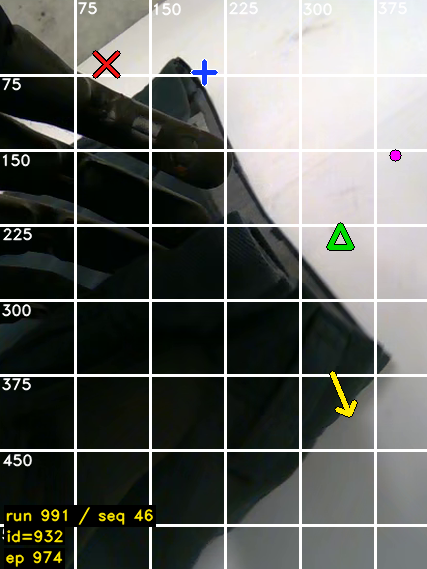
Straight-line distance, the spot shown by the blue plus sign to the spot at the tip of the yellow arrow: 34.3 cm.
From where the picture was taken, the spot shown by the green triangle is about 19.7 cm away.
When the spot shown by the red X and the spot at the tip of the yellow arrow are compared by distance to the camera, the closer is the spot at the tip of the yellow arrow.
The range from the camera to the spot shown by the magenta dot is 21.0 cm.
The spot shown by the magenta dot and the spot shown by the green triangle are 5.7 cm apart.
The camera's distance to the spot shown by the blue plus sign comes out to 38.2 cm.
